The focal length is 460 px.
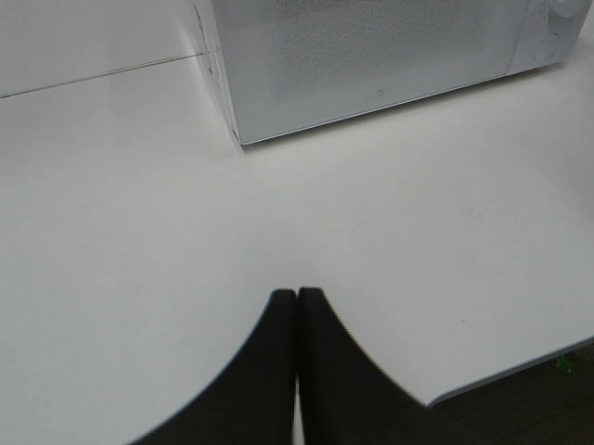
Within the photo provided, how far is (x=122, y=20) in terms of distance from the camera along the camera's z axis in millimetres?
738

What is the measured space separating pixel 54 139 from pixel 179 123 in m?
0.161

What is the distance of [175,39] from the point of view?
0.742 metres

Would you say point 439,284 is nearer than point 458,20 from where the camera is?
Yes

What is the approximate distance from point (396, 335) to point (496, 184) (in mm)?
205

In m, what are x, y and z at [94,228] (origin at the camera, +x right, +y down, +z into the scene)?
(-0.211, 0.028, 0.483)

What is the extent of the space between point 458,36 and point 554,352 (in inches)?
13.47

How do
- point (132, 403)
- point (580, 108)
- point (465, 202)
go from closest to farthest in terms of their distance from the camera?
point (132, 403), point (465, 202), point (580, 108)

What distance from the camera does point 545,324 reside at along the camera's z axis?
37.3 centimetres

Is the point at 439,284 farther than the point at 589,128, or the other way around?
the point at 589,128

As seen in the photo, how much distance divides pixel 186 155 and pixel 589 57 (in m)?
0.545

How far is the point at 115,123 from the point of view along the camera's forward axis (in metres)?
0.607

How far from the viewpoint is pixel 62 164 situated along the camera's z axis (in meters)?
0.558

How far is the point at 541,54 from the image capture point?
1.902ft

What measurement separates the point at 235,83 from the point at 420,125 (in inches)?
9.05

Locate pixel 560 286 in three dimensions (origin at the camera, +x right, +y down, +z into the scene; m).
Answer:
(0.226, 0.072, 0.395)

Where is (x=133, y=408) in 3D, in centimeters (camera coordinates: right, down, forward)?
(-12.4, 15.7, 35.3)

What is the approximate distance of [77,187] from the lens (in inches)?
20.78

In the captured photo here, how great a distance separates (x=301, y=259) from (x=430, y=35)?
0.284 meters

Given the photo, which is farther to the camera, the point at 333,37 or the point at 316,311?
the point at 333,37

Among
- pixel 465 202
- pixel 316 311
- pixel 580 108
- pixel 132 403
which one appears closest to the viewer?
pixel 316 311

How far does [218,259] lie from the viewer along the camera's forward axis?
0.442 metres

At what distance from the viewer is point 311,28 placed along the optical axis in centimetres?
44.9
